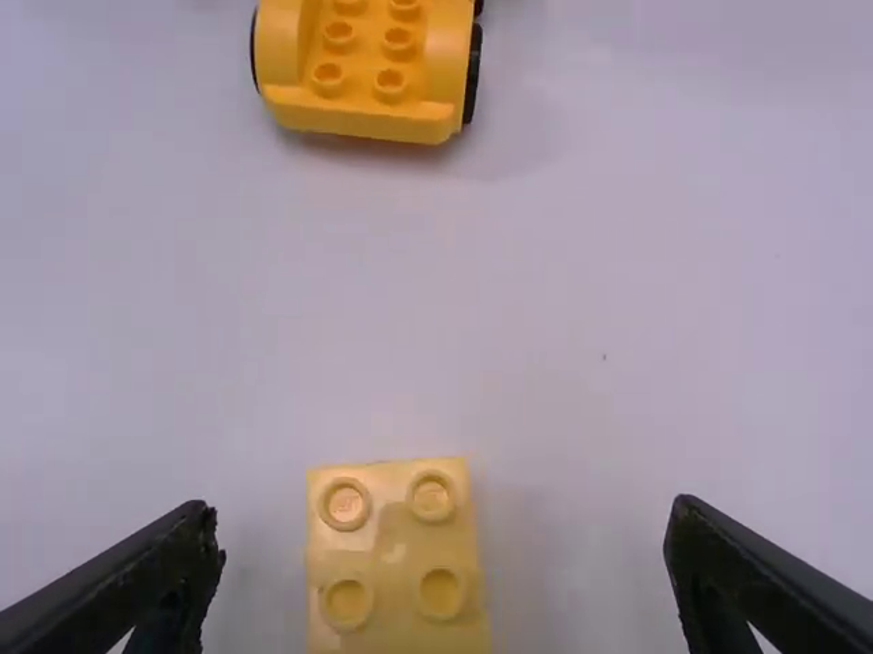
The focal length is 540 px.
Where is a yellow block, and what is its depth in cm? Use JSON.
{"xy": [374, 68], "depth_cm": 14.1}
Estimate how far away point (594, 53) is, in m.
0.177
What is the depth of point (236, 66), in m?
0.168
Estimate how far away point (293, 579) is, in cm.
11.2
